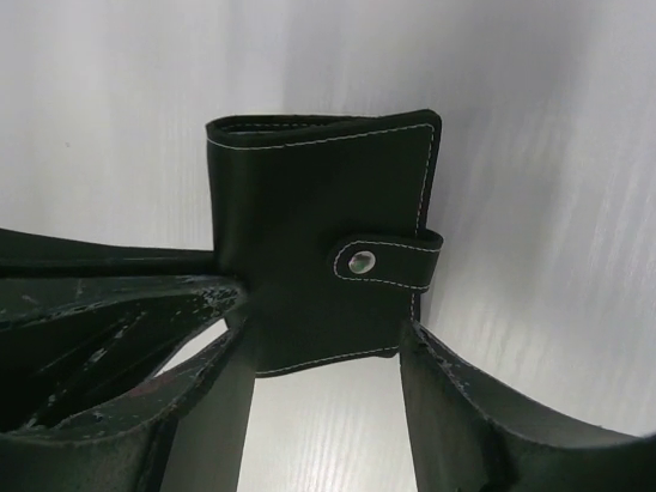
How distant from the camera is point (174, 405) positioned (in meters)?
0.081

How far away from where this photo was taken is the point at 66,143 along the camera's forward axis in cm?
31.0

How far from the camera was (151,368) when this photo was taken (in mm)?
163

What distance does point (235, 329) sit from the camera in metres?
0.132

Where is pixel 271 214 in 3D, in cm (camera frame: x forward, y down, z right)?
(15.1, -1.0, -1.8)

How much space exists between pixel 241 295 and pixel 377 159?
0.067 m

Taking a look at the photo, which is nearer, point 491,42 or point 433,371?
point 433,371

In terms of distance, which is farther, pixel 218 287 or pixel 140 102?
pixel 140 102

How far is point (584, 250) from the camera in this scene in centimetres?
16.1

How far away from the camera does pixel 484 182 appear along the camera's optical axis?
0.176 m

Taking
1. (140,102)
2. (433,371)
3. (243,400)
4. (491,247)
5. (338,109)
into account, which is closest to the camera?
(433,371)

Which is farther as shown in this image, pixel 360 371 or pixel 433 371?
pixel 360 371

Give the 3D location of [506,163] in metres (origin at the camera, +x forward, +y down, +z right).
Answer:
(0.170, -0.030, 0.065)

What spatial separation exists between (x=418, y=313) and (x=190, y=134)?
0.151 metres

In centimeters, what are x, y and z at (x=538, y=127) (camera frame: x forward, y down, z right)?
(16.3, -4.1, 7.3)

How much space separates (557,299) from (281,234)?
103 mm

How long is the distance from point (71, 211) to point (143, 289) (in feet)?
0.708

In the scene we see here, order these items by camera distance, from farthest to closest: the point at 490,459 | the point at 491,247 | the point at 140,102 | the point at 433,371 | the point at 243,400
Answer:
the point at 140,102 → the point at 491,247 → the point at 243,400 → the point at 433,371 → the point at 490,459

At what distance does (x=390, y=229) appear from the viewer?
16.2cm

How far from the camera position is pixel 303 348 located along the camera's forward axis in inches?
7.38

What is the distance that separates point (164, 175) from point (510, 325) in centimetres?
19.8

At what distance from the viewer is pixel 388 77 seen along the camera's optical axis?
18.8 cm

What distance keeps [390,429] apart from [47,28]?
31.1cm
